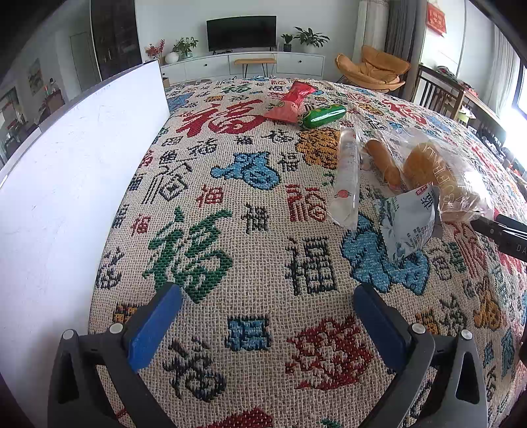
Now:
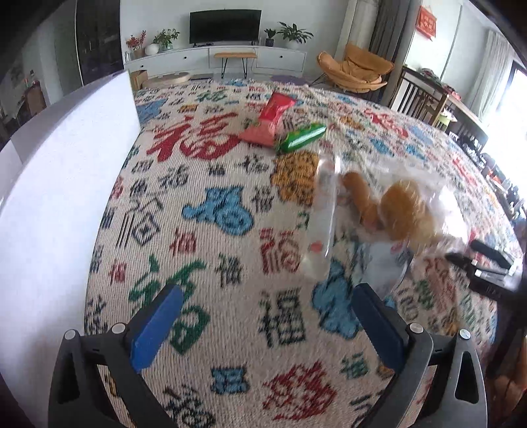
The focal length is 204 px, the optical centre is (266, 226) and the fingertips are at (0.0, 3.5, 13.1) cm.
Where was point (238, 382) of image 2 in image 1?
[258, 336]
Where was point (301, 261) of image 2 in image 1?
[329, 211]
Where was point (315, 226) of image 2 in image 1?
[340, 181]
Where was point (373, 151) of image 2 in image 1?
[392, 131]
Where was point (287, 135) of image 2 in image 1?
[309, 112]
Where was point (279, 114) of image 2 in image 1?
[300, 97]
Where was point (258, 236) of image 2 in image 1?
[285, 191]
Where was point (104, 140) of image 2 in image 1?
[136, 115]
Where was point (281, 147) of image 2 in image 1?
[304, 121]
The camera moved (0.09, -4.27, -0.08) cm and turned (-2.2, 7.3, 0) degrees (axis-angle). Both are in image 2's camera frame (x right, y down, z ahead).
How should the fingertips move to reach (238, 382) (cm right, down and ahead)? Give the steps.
Same point in image 1: (258, 336)
Lens distortion: too large to triangulate
Depth by eye ≈ 9.9 cm
Right of the camera ≈ -1.7 cm
Down from the camera ≈ 9.7 cm
Offset = (right, down, depth) - fingertips = (-1.7, 9.7, 9.9) - (0.0, 3.5, 13.1) = (-1.7, 6.2, -3.2) cm
Would closing now pinch that exact spot? no
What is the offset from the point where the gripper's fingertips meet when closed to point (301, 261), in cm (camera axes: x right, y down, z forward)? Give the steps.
Same point in image 1: (329, 211)
Lens distortion: small
Without the rotation = (329, 211) rotated by (2.2, -7.3, 0) degrees = (302, 204)
Parallax in y = 204 - 261 = -57 px
Pixels from centre = 204 - 226 = -22 px
Depth = (focal length * move down - pixels from centre * move ahead) / parallax = (204 * (-4.27) - (-22) * (-0.08)) / (-57) = (-871.08 - 1.76) / (-57) = -872.84 / (-57) = 15.3 cm
Right of the camera = (x - centre x) * depth / focal length = (301 - 266) * 15.3 / 204 = 2.6 cm
Down from the camera = (y - centre y) * depth / focal length = (261 - 226) * 15.3 / 204 = 2.6 cm
Offset = (right, down, depth) - fingertips = (2.6, 2.6, 15.3) - (0.0, 3.5, 13.1) = (2.6, -0.9, 2.2) cm
Would closing now pinch that exact spot? no
